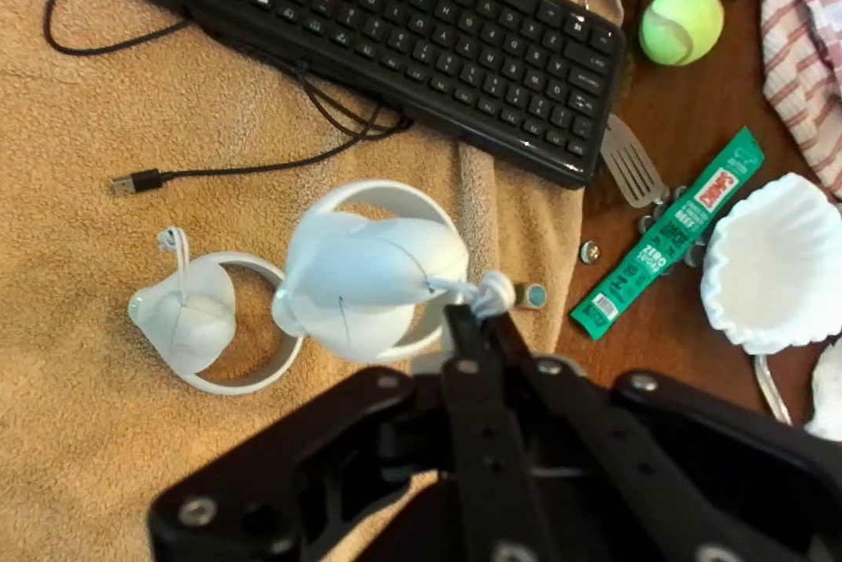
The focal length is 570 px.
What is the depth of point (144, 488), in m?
0.369
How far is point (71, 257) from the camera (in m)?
0.365
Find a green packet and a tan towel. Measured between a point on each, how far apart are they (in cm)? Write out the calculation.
Green packet: at (670, 235), depth ≈ 48.7 cm
Tan towel: at (22, 328), depth ≈ 35.5 cm
Difference across the image ≈ 47.7 cm
Depth difference = 48.7 - 35.5 = 13.2 cm
Total distance = √(difference across the image² + depth difference²) = √(47.7² + 13.2²) = 49.5 cm
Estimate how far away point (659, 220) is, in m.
0.491
